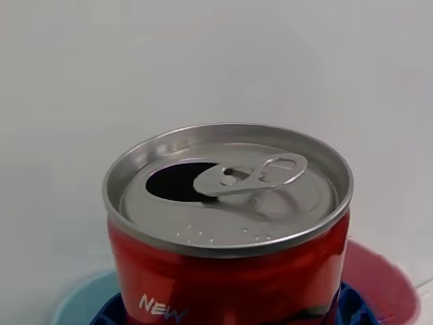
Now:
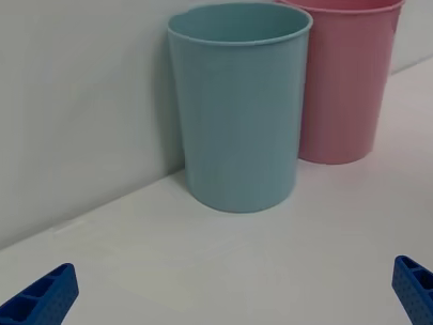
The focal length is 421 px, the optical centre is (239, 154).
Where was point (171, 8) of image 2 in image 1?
[79, 275]
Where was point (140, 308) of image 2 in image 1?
out of view
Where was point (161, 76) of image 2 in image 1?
out of view
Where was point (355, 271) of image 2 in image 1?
out of view
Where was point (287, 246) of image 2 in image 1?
out of view
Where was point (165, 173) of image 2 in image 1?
out of view
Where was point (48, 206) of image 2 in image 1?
out of view
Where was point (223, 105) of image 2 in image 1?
out of view
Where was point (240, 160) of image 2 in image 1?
out of view
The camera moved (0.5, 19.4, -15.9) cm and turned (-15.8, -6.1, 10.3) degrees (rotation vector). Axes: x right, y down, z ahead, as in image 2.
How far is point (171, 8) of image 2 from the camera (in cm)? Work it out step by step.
Same point in image 1: (79, 275)
Lens distortion: small
Corrected for the turn = (79, 275) rotated by (15.8, 6.1, -10.3) degrees = (147, 175)
Disparity in y = 175 - 8 = 167 px
Pixels from centre = 175 - 154 = 21 px
Depth = (focal length · move down - pixels from centre · move ahead) / disparity = (421 · 19.4 - 21 · (-15.9)) / 167 = (8167.4 - (-333.9)) / 167 = 8501.3 / 167 = 50.9 cm
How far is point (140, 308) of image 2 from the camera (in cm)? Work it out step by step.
Same point in image 1: out of view, so can't triangulate
Depth ≈ 41.8 cm
